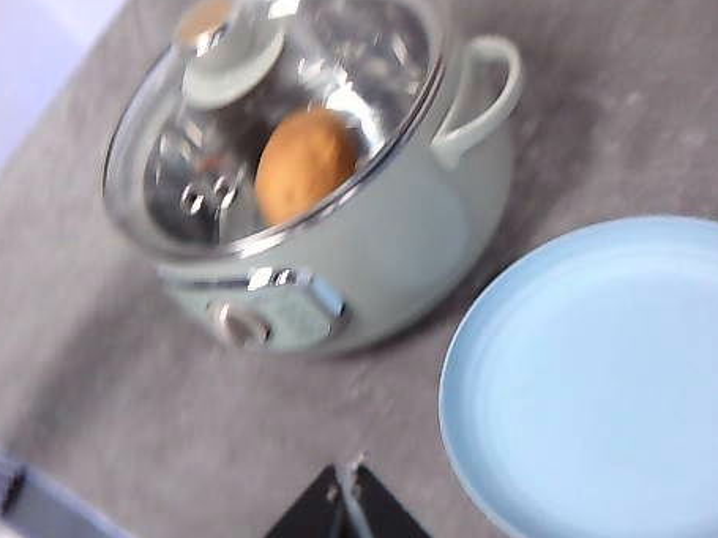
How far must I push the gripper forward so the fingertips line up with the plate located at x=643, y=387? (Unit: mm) 229 millimeters
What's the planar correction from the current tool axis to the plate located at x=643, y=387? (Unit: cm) 15.8 centimeters right; 8.4 centimeters down
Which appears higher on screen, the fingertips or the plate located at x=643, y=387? the plate located at x=643, y=387
